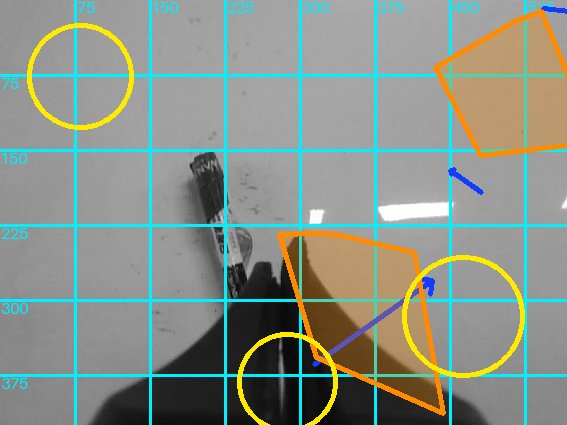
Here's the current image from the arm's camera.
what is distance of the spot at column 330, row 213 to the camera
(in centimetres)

33.1cm

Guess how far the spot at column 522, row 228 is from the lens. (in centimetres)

32.7cm

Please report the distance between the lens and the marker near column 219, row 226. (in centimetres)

30.0cm

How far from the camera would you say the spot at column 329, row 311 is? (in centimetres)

9.3cm

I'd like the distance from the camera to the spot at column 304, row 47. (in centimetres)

35.0cm

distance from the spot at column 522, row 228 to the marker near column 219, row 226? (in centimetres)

22.4cm

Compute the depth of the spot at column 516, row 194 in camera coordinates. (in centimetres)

33.1cm

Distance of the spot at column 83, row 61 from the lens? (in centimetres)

34.7cm

